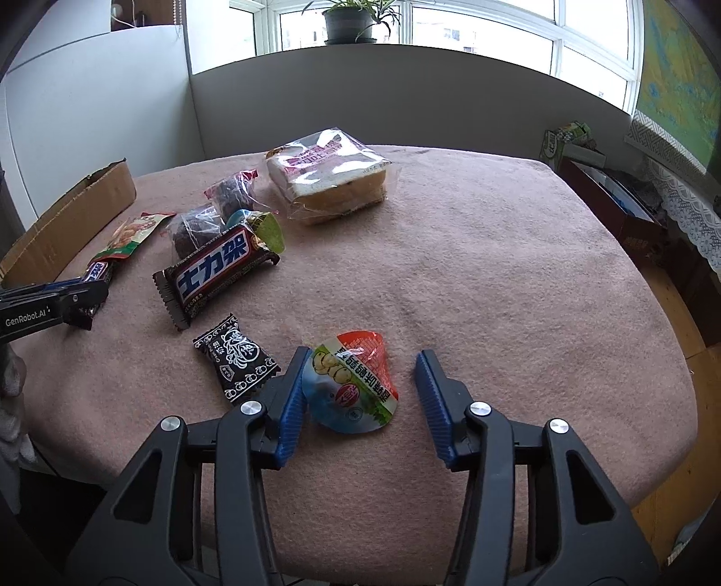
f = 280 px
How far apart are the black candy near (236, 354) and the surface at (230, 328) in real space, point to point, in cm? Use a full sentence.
From the black candy near (236, 354) to the surface at (230, 328) it is 1.8cm.
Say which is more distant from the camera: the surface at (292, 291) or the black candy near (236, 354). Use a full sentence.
Between the surface at (292, 291) and the black candy near (236, 354), the object deeper in the scene is the surface at (292, 291).
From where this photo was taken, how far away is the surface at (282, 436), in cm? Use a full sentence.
The surface at (282, 436) has a depth from the camera of 7.0cm.
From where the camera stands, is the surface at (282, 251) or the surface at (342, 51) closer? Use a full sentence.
From the camera's viewpoint, the closer of the surface at (282, 251) and the surface at (342, 51) is the surface at (282, 251).
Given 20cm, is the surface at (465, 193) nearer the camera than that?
Nope
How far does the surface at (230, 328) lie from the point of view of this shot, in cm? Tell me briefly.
Measured from the camera, the surface at (230, 328) is 13.0cm away.
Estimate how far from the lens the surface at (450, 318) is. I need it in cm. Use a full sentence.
Relative to the camera, the surface at (450, 318) sits at a depth of 14.1cm.
